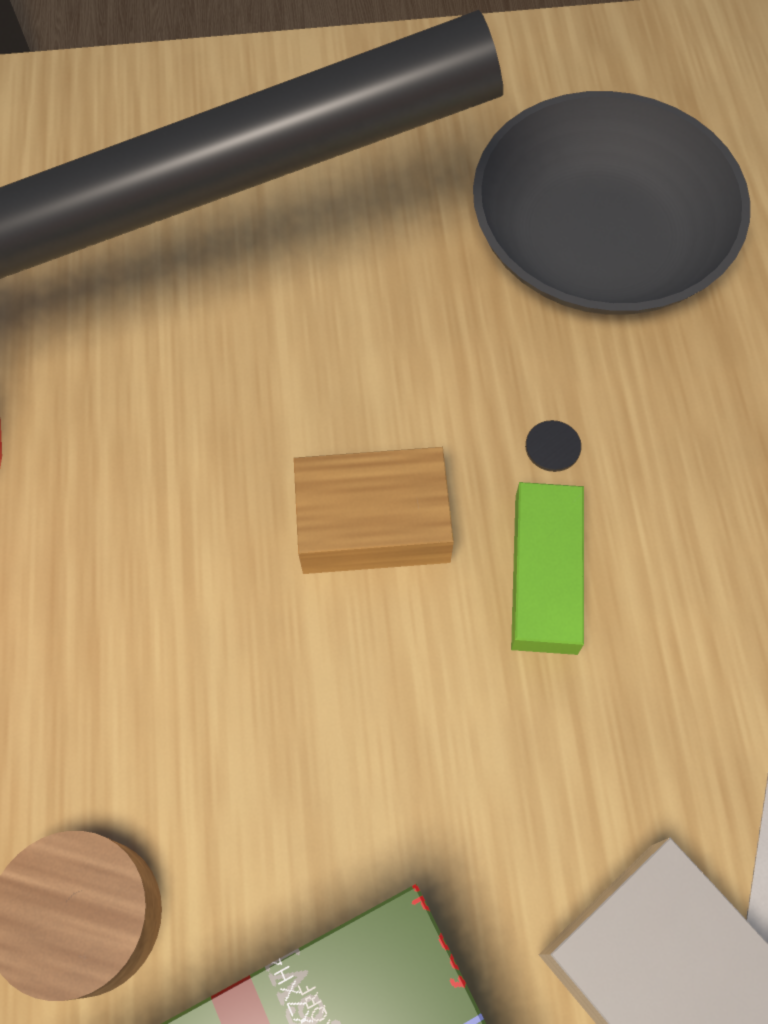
What's the distance from my viewpoint to the bowl at [611, 202], in centimetres? Number only. -> 38.8
Is the cylinder at [76, 916] more distant from the camera than 34 centimeters? Write 1 for yes and 0 for no. -> 0
Depth to the block at [548, 569], please. (Unit: centimetres) Number only. -> 32.1
